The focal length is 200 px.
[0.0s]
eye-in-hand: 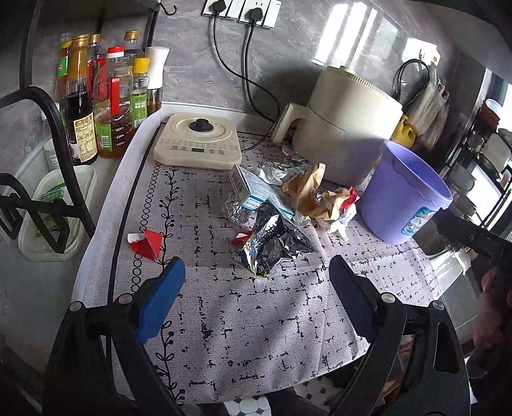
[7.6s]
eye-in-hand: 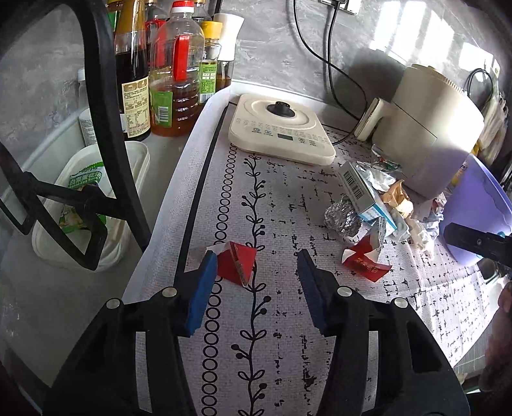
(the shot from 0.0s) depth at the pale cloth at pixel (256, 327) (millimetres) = 192
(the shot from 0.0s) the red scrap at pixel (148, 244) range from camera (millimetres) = 211
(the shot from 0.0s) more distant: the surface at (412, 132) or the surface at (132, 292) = surface at (412, 132)
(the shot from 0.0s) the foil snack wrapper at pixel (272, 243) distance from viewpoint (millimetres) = 208
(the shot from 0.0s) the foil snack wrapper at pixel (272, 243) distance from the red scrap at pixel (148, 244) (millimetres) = 147
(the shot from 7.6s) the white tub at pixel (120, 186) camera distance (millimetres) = 85
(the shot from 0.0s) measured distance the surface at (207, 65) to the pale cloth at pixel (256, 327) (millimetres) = 540
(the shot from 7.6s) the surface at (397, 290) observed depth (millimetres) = 179
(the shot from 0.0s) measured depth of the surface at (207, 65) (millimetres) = 393
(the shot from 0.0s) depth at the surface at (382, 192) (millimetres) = 328
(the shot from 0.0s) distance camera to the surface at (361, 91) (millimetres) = 299
